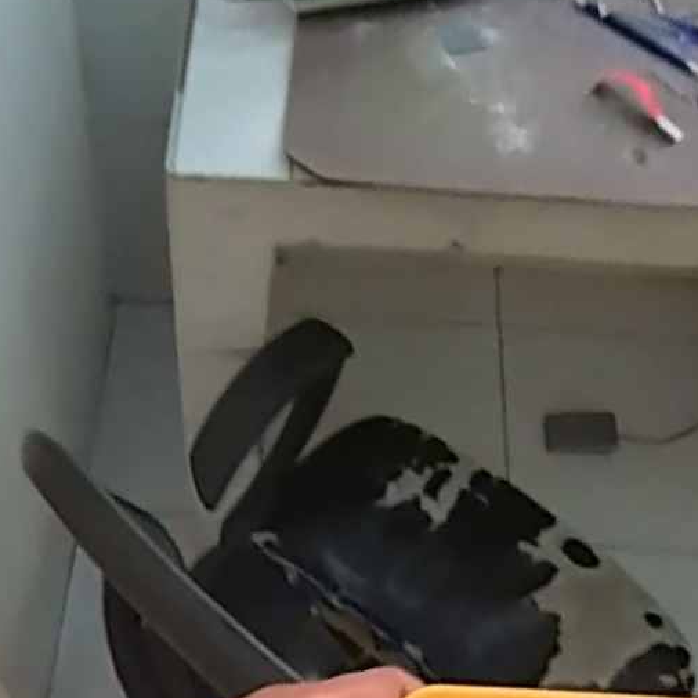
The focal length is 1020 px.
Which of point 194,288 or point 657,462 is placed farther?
point 657,462

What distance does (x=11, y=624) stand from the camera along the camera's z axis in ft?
2.904

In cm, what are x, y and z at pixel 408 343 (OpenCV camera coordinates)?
(9.1, -0.5, 171.5)

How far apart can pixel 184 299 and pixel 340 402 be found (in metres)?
0.723

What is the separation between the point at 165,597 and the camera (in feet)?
1.974

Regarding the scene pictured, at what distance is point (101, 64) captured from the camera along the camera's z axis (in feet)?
4.806

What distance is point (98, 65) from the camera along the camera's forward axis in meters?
1.470

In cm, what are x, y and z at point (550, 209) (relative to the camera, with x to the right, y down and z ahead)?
(15.9, -11.0, 87.5)

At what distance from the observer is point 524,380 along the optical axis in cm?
169.7

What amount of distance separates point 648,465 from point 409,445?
0.626m

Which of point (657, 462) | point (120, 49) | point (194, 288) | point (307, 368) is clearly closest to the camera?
point (194, 288)

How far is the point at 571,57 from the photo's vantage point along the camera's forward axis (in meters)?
0.957

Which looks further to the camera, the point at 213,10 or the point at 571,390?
the point at 571,390

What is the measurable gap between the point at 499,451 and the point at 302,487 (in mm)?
586

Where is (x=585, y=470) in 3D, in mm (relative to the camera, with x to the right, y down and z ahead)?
(362, 195, 1644)

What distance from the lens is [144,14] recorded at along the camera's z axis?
1.405m

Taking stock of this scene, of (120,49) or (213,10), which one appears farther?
(120,49)

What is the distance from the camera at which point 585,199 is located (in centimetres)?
86.4

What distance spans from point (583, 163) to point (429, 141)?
0.410ft

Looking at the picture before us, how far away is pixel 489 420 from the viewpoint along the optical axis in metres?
1.678

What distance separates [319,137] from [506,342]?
90.9cm

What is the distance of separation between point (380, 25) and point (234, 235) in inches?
9.84

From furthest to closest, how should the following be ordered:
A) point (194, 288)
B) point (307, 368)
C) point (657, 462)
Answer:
1. point (657, 462)
2. point (307, 368)
3. point (194, 288)
